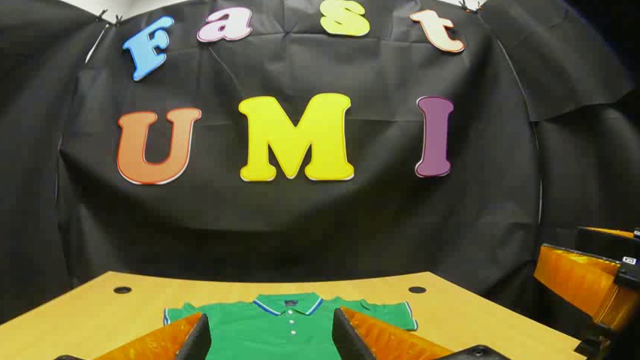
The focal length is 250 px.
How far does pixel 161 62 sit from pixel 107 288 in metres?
0.750

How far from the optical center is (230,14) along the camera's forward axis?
593 mm

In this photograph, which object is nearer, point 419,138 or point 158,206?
point 158,206

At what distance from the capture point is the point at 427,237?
0.756 m

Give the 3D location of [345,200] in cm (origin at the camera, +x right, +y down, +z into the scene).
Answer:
(7.5, 6.4, 68.4)

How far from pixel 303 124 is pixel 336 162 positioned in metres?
0.148

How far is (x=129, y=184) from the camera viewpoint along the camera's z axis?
0.513 meters

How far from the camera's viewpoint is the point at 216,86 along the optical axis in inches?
23.81

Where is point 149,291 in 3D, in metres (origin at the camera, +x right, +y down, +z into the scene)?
(-0.357, 0.278, 0.371)

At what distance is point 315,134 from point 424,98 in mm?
393

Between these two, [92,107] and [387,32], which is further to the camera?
[387,32]

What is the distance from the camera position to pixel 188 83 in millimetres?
587

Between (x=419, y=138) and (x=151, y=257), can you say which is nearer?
(x=151, y=257)

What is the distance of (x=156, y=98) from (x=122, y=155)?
221 millimetres

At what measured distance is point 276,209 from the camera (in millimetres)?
635

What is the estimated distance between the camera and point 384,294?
491 mm

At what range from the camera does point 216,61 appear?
1.980 ft

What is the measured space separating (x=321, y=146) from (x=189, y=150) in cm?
36.2

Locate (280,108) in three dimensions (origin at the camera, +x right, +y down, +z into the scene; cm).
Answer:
(-10.3, -23.0, 64.6)

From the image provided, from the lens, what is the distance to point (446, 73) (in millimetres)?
674

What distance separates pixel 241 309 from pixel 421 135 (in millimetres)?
709
